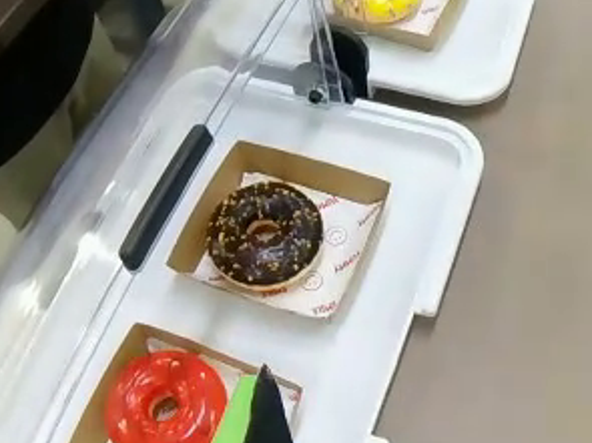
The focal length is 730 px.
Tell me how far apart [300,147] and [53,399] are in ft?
1.091

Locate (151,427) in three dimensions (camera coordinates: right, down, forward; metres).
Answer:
(-0.103, 0.144, 0.492)

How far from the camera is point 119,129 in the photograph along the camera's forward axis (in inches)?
18.60

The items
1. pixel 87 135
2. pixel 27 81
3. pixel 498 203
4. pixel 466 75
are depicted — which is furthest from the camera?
pixel 27 81

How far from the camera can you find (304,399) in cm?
51.8

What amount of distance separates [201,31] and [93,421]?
0.960 ft

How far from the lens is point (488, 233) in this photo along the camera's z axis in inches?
22.67

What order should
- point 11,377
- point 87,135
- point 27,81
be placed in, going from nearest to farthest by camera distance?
point 11,377
point 87,135
point 27,81

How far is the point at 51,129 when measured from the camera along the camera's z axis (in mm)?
956

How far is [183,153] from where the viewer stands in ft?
1.326

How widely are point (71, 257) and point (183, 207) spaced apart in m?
0.218

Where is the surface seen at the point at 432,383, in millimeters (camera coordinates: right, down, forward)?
(97, 120, 519)

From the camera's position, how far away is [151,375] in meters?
0.516

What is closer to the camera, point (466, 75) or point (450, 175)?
point (450, 175)

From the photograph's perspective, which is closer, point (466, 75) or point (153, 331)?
point (153, 331)

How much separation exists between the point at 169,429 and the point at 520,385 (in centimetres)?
25.2

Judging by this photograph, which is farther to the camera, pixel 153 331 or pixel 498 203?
pixel 498 203

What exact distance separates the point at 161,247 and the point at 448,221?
0.237 metres

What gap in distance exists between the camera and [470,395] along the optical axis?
1.670 feet

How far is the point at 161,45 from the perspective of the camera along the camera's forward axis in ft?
1.696

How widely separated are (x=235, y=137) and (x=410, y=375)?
0.864 ft

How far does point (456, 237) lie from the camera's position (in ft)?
1.815

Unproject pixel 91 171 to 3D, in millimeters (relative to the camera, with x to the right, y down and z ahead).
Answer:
(-132, -30, 455)
